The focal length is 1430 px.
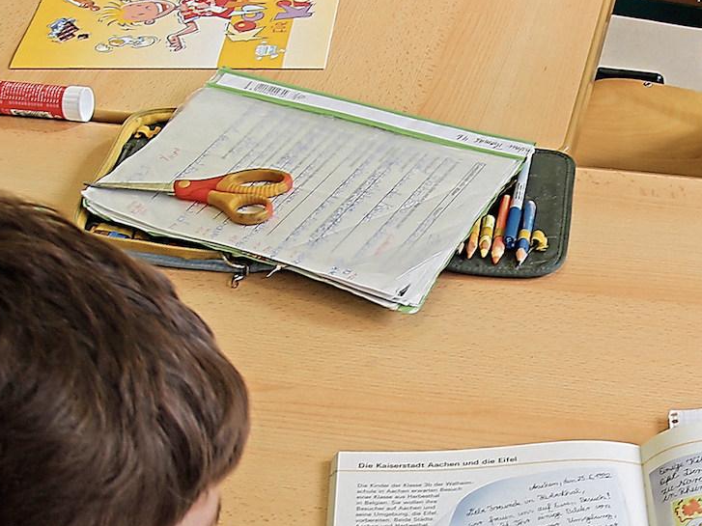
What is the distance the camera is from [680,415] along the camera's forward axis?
993 mm

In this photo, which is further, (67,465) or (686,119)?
(686,119)

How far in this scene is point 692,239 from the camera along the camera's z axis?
116 cm

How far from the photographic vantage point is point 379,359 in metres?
1.08

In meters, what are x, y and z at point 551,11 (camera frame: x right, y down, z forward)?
(0.20, -0.25, 1.43)

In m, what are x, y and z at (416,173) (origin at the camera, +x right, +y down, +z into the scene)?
(0.06, -0.07, 1.22)

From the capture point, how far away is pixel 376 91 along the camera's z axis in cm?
134

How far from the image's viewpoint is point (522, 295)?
1123 mm

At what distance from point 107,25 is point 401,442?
2.06ft

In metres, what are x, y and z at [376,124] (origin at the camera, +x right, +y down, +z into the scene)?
(0.02, -0.12, 1.28)

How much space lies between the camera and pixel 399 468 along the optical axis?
0.98 meters

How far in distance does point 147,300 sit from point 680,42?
2.20 meters

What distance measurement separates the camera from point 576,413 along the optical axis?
1.01 m

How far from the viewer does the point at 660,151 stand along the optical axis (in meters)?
1.67

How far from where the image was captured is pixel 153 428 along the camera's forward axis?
0.70m

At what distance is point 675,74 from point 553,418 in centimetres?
178

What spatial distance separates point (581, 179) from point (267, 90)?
0.97 feet

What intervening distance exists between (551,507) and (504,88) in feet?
1.67

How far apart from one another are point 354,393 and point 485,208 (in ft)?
0.69

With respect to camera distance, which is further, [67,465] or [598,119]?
[598,119]
